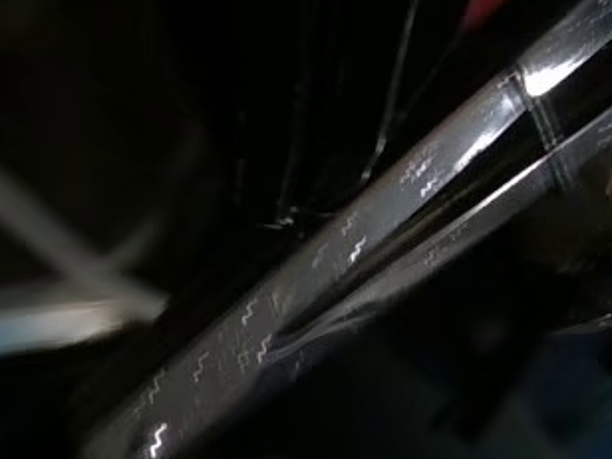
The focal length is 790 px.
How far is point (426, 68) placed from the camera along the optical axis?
0.249 feet

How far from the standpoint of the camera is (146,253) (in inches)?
15.92

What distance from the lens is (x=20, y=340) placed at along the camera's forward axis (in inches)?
15.64

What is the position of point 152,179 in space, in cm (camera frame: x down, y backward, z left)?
(-2.4, -38.5, 7.6)

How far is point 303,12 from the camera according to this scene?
0.071 metres

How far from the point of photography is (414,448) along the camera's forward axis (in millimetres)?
357

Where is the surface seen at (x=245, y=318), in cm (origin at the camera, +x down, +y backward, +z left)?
(1.1, -9.8, 0.8)

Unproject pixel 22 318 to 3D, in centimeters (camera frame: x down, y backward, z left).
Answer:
(4.6, -39.0, 14.6)

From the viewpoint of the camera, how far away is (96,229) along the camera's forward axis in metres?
0.398

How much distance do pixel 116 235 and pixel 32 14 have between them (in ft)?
0.451

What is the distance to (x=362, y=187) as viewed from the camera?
0.094 metres

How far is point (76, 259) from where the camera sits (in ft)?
1.287

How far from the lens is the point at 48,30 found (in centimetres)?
42.9
